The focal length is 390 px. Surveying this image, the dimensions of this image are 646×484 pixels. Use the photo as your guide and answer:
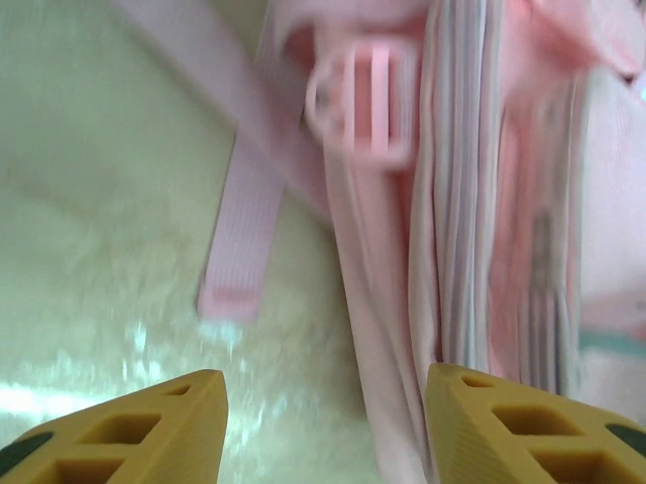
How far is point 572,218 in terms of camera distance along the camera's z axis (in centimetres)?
12.6

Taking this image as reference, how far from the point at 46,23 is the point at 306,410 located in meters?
0.185

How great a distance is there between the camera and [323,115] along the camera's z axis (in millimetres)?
124

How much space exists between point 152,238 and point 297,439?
12.3 centimetres

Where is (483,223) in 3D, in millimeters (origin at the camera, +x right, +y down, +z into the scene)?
(50, -5, 119)

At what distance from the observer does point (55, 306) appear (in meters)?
0.129

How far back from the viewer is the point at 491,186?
118 millimetres

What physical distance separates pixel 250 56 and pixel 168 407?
0.129 metres

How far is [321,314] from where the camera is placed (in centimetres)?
19.1

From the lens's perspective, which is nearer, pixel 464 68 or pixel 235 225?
pixel 464 68

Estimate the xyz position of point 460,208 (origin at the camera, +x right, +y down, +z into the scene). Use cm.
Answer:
(4.3, -0.9, 11.8)

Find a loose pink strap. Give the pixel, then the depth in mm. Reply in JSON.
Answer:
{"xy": [240, 247], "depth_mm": 162}

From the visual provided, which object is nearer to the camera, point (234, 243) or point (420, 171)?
point (420, 171)

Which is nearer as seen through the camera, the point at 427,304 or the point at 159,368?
the point at 427,304

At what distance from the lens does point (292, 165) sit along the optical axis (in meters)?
0.169

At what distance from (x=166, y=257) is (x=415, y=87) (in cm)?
10.5

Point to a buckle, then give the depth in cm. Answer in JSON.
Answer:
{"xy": [358, 101], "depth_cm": 11.9}

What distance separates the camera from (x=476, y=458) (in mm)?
64

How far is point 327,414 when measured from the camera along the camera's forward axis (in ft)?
0.667
